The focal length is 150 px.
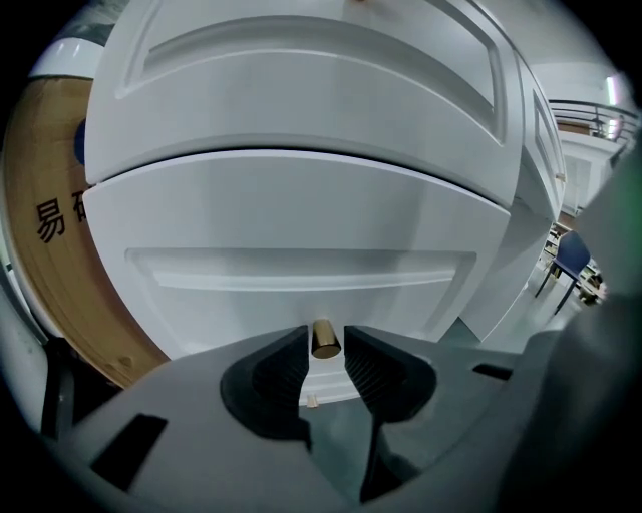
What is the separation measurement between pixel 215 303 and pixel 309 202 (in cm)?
9.0

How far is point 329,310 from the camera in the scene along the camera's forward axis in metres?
0.123

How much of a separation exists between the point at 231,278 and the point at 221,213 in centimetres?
3.9

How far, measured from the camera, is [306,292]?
0.113m

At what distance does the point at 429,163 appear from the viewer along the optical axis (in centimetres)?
6.7

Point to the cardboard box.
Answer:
(40, 262)

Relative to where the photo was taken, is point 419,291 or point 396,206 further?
point 419,291

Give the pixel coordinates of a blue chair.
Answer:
(572, 255)

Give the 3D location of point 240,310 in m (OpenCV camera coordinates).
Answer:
(-0.063, 0.043, 0.104)

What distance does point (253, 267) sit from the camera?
0.081 meters

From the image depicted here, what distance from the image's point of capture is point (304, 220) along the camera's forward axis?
72 mm

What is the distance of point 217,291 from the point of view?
0.276 ft

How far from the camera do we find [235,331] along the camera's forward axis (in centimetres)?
11.9

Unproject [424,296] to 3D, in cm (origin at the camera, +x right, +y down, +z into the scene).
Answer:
(9.2, 3.7, 11.8)

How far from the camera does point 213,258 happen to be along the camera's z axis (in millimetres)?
75

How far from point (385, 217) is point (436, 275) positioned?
0.079 meters

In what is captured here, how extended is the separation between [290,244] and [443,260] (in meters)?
0.118

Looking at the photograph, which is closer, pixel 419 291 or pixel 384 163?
pixel 384 163

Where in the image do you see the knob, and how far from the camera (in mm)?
[326,340], 110 mm
